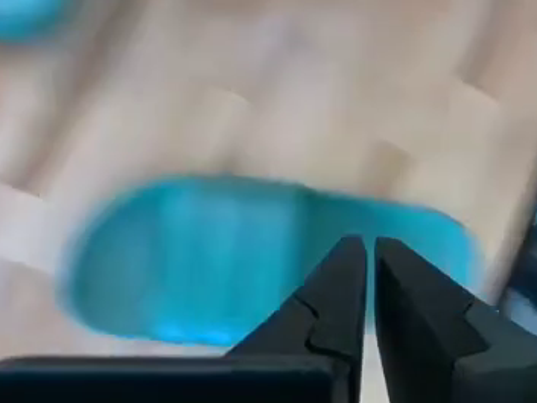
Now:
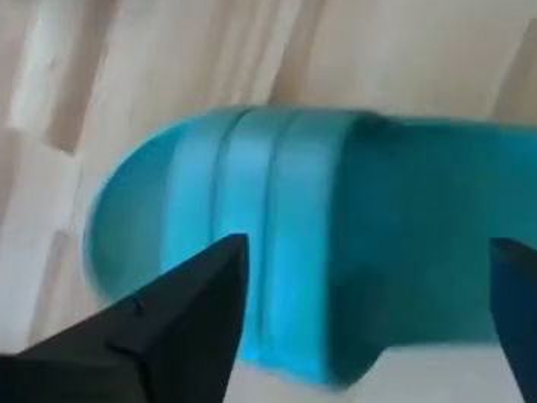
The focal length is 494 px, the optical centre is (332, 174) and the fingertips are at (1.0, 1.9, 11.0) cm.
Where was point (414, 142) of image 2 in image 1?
[321, 206]
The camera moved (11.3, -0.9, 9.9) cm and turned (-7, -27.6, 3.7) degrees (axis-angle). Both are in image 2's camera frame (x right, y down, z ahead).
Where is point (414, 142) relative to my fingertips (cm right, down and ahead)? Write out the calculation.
Same point in image 1: (321, 206)
Lens distortion: small
Corrected for the turn = (321, 206) rotated by (7, 27.6, -3.7) degrees = (577, 137)
Shift in x = 577 - 414 = 163 px
Pixels from centre = 577 - 332 = 245 px
Depth = (focal length * move right - pixels from centre * move ahead) / shift = (494 * 11.3 - 245 * 9.9) / 163 = (5582.2 - 2425.5) / 163 = 3156.7 / 163 = 19.4 cm
Right of the camera = (x - centre x) * depth / focal length = (414 - 332) * 19.4 / 494 = 3.2 cm
Down from the camera = (y - centre y) * depth / focal length = (142 - 174) * 19.4 / 494 = -1.3 cm
From the fingertips = (right, down, depth) - fingertips = (3.2, -1.3, 19.4) - (1.0, 1.9, 11.0) = (2.2, -3.2, 8.4) cm
Between the fingers? no
